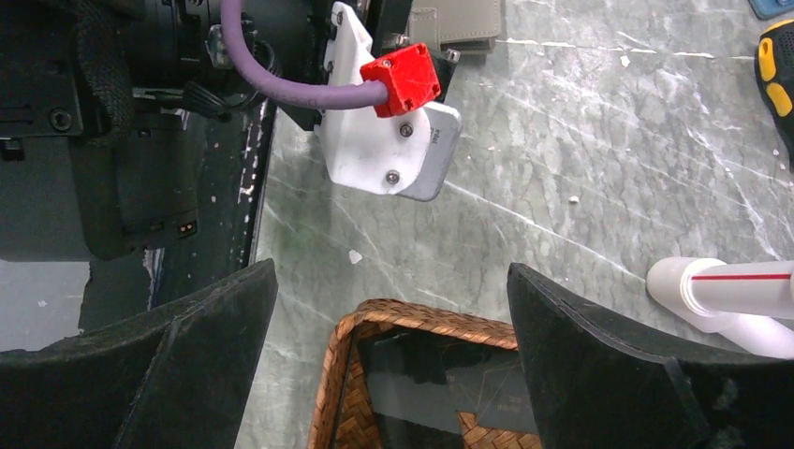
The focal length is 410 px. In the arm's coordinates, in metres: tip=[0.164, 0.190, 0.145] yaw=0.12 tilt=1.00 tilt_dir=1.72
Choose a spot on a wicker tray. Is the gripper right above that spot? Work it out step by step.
Wicker tray: at (381, 313)
Going straight down, the gripper lands at: (408, 274)
Gap right in the picture: about -0.010 m
Gap up in the picture: about -0.020 m
Picture right, in the arm's axes = (cos(yaw), sin(yaw)) = (cos(0.12), sin(0.12)) = (0.993, 0.120)
Picture up, in the arm's axes = (-sin(yaw), cos(yaw)) = (-0.120, 0.993)
Move = gap right * picture right + gap up * picture up = -0.010 * (0.993, 0.120) + (-0.020) * (-0.120, 0.993) = (-0.008, -0.021) m
New position = tip + move = (0.164, 0.190) + (-0.008, -0.021) = (0.156, 0.169) m
Distance to move = sqrt((-0.008)^2 + (-0.021)^2) = 0.022 m
Lined up (within 0.02 m)? 0.022 >= 0.02, so no
